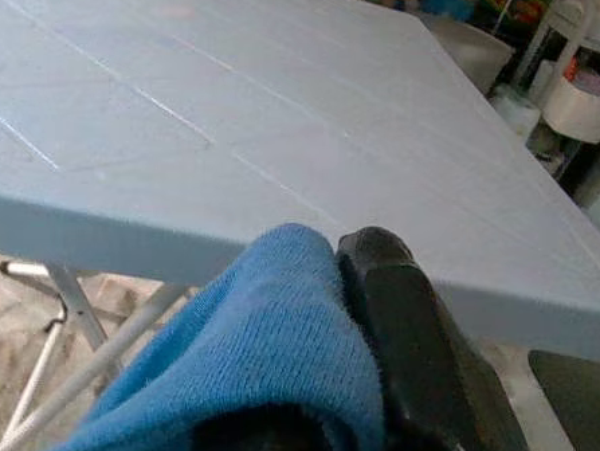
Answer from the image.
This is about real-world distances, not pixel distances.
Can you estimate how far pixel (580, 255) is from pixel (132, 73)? 36.5 cm.
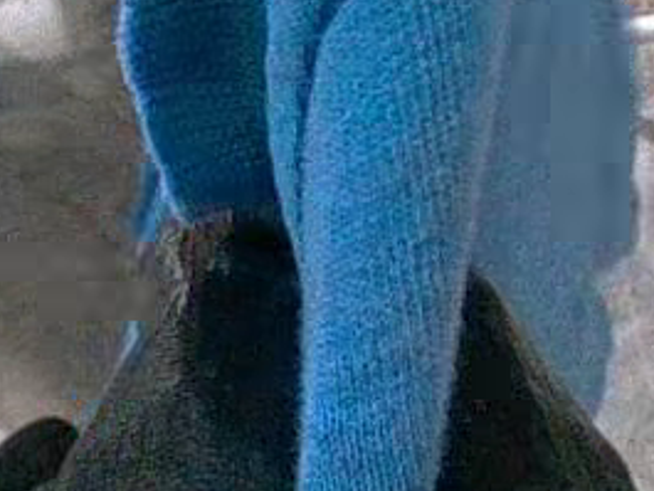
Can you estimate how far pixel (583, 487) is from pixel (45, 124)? 93.7 cm.
